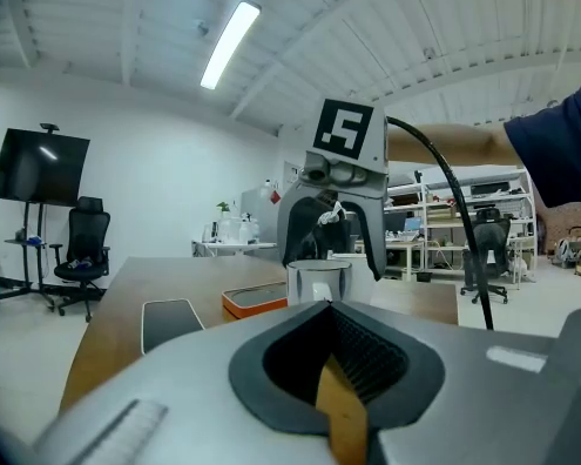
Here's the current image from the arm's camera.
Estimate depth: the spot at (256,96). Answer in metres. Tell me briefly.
2.45 m.

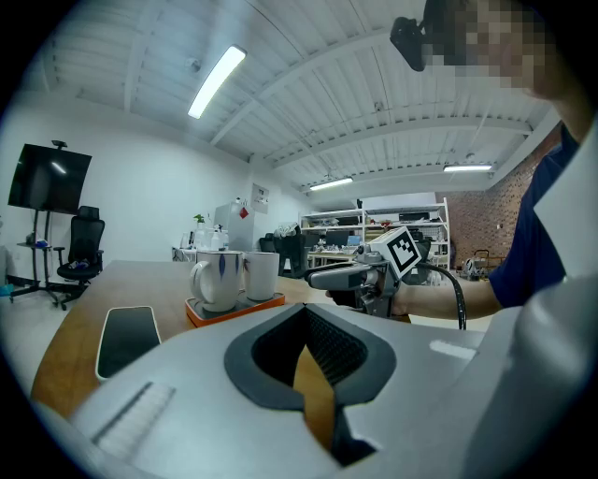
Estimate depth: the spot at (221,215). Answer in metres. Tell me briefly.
2.23 m.

